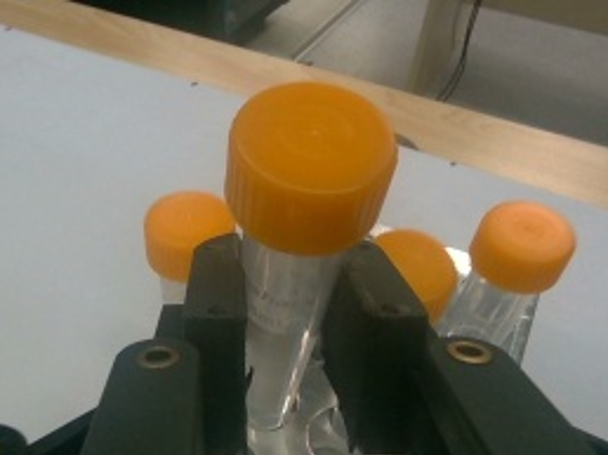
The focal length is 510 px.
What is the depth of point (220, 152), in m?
0.341
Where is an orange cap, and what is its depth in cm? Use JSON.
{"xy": [189, 218], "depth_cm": 11.4}
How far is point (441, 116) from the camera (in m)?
0.401
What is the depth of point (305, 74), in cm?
44.3
